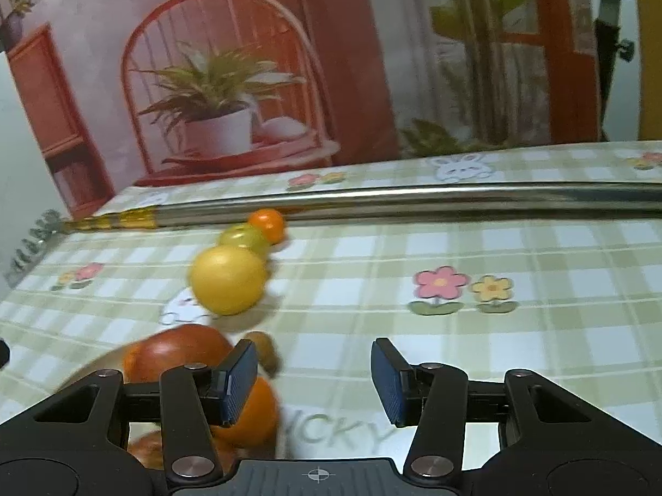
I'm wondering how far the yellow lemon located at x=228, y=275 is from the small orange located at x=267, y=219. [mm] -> 107mm.
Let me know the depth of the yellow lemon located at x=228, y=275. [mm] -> 305mm.
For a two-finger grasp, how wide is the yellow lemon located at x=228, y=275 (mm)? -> 62mm.
